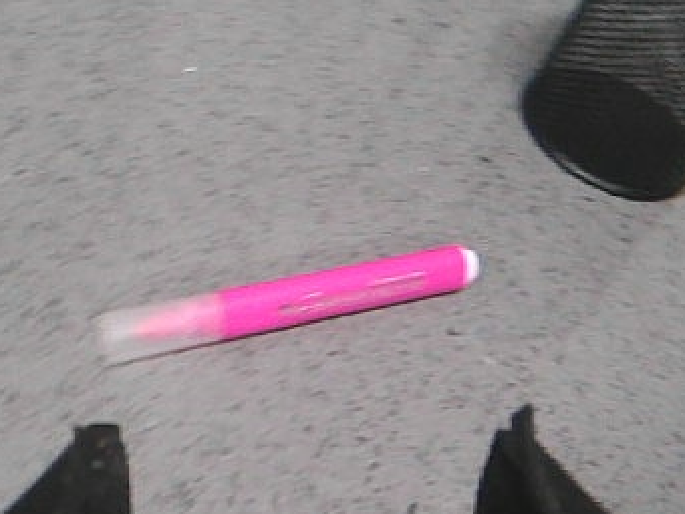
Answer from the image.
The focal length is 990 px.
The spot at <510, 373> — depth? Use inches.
It's 13.1 inches away.
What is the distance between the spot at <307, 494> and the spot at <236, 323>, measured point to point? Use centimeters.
Straight line: 5.5 centimeters.
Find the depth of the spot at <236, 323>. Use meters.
About 0.302 meters.
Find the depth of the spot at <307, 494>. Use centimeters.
Somewhere near 28.4 centimeters.
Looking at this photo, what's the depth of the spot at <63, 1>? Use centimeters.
That's 38.8 centimeters.
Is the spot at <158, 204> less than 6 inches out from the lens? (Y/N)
N
